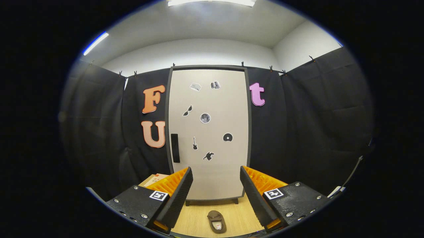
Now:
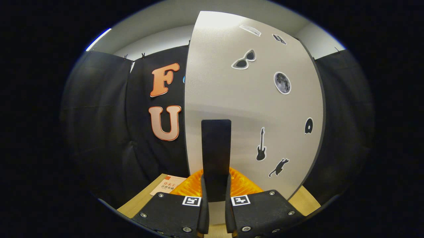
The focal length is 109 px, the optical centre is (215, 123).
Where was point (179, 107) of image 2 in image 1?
[164, 123]
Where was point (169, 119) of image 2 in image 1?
[157, 131]
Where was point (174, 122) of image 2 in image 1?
[161, 133]
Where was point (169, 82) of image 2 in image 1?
[157, 102]
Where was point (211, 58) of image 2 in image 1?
[176, 109]
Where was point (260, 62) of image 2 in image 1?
[197, 109]
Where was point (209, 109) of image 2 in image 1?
[175, 131]
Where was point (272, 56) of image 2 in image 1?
[204, 104]
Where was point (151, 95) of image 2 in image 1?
[143, 111]
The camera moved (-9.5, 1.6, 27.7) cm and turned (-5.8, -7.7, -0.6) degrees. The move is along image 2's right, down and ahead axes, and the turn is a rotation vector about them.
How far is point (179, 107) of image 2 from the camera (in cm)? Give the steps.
Same point in image 1: (164, 123)
Lens distortion: small
Without the rotation = (164, 123) rotated by (5.8, 7.7, 0.6) degrees = (181, 112)
Parallax in y = 112 - 107 = 5 px, too small to triangulate
Depth ~ 74.5 cm
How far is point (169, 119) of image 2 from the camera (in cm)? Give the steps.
Same point in image 1: (157, 131)
Lens distortion: too large to triangulate
Depth ~ 77.5 cm
